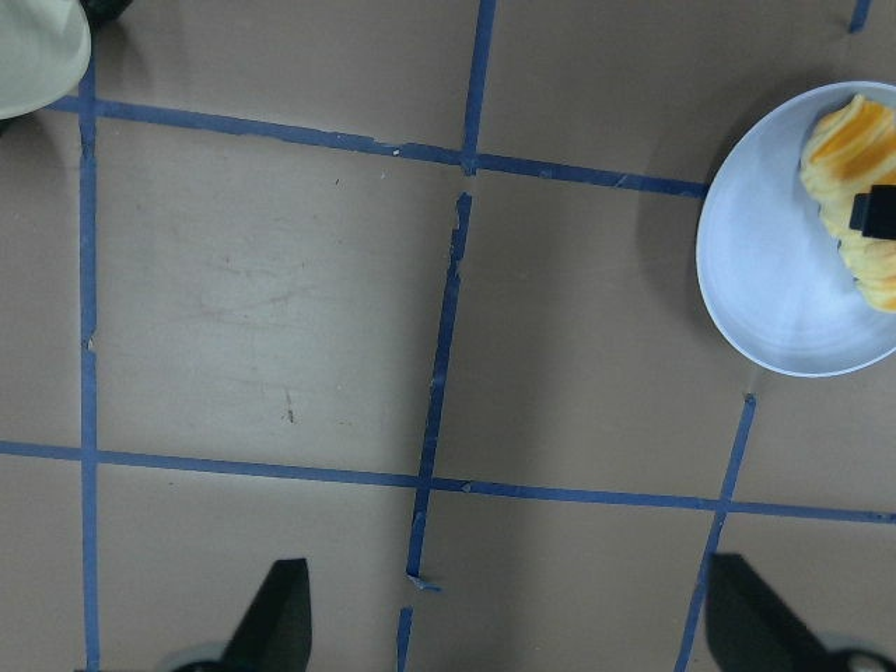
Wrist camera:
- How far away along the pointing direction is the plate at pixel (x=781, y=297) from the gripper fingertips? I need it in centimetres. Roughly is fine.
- It's 32 cm.
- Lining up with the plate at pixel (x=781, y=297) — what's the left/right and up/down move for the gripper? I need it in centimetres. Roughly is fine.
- Shift it 23 cm right and 5 cm up.
